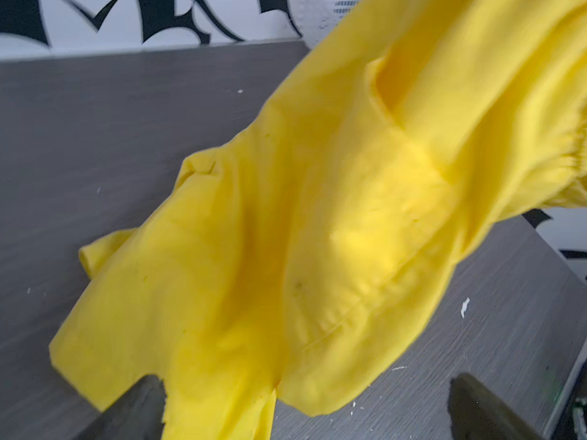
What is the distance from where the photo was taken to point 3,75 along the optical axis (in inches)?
15.62

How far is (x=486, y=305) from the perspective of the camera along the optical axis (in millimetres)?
464

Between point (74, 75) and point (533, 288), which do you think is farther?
point (533, 288)

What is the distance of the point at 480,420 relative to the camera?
7.9 cm

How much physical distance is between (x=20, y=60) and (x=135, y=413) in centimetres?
51.5

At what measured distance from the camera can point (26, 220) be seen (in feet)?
1.06

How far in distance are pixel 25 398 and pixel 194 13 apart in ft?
1.77

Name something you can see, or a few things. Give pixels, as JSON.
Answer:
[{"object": "yellow shorts", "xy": [329, 235]}]

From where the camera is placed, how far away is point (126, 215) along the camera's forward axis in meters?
0.36

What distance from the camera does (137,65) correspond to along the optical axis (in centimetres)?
47.9

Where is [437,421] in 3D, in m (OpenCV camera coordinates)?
(0.160, 0.209, 0.354)

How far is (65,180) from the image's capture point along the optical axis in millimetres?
357

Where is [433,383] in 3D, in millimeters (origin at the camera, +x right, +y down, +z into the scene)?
(165, 179, 375)

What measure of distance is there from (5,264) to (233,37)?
19.82 inches

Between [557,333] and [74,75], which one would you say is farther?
[557,333]

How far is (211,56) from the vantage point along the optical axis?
0.55m

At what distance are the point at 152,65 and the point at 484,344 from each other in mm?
610
